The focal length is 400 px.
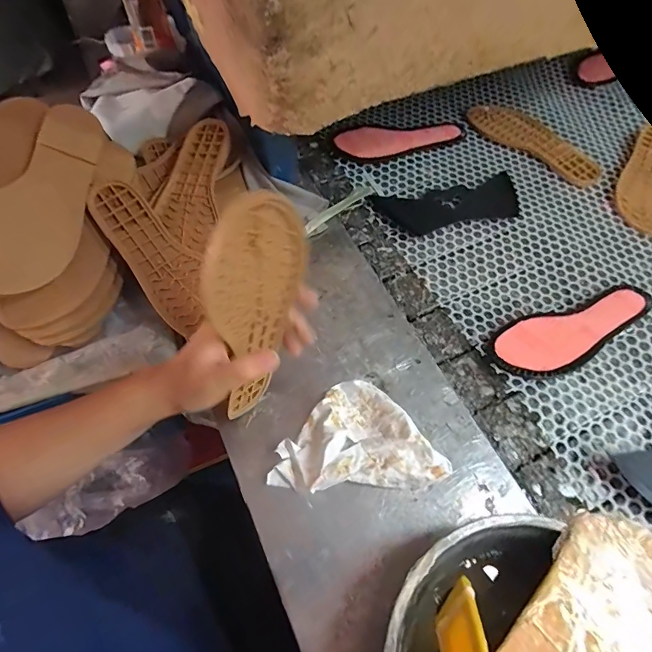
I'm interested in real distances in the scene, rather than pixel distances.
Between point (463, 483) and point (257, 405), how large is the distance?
213 mm

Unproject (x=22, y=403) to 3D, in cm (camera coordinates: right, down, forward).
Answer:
(-29.2, 7.4, 38.8)

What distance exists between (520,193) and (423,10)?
29.7 cm

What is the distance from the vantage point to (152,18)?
0.641 meters

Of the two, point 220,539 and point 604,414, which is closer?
point 604,414

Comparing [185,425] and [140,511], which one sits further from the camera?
[185,425]

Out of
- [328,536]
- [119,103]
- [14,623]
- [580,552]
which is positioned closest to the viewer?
[14,623]

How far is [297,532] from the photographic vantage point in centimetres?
35.4

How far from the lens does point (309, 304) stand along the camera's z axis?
0.352m

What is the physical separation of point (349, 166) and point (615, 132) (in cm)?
45.1

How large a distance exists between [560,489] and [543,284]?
0.257 metres

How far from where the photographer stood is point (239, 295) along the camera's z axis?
27.8 centimetres

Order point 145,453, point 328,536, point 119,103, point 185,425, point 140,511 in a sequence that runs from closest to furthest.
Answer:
1. point 328,536
2. point 140,511
3. point 119,103
4. point 145,453
5. point 185,425

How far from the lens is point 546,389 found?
1.448 feet

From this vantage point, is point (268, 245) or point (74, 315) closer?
point (268, 245)

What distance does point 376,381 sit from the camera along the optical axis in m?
0.430

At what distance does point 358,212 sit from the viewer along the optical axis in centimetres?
58.4

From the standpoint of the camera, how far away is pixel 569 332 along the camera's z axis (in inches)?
18.37

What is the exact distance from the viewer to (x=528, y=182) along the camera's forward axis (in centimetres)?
62.0

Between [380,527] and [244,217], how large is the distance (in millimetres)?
291

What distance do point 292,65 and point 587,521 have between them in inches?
18.96

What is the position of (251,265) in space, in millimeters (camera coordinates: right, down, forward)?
(-50, -40, 267)

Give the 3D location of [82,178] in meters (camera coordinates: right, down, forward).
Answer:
(-0.268, -0.162, 0.442)
